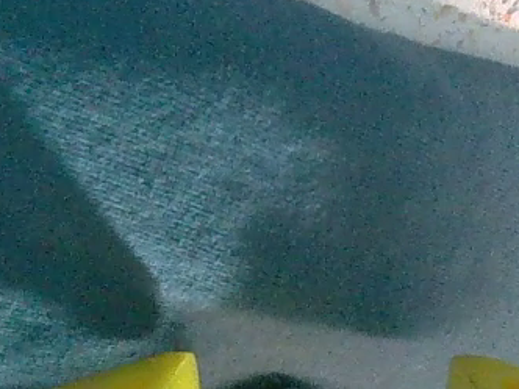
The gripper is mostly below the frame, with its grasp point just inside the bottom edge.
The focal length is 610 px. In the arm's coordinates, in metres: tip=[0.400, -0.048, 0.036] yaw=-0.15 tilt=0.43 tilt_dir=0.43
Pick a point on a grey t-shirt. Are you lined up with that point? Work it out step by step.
Grey t-shirt: at (361, 228)
Spot straight below the gripper: (292, 339)
Gap right in the image: about 0.012 m
Gap up in the image: about 0.019 m
Image right, in the arm's axes = (cos(yaw), sin(yaw)) = (cos(-0.15), sin(-0.15)) = (0.989, -0.149)
Image up, in the arm's axes = (-sin(yaw), cos(yaw)) = (0.149, 0.989)
Move = gap right * image right + gap up * image up = 0.012 * (0.989, -0.149) + 0.019 * (0.149, 0.989) = (0.015, 0.017) m
Goal = tip + move = (0.400, -0.048) + (0.015, 0.017) = (0.415, -0.031) m
Length of the move = sqrt(0.015^2 + 0.017^2) = 0.023 m
Lined up (within 0.02 m)? 0.023 >= 0.02, so no
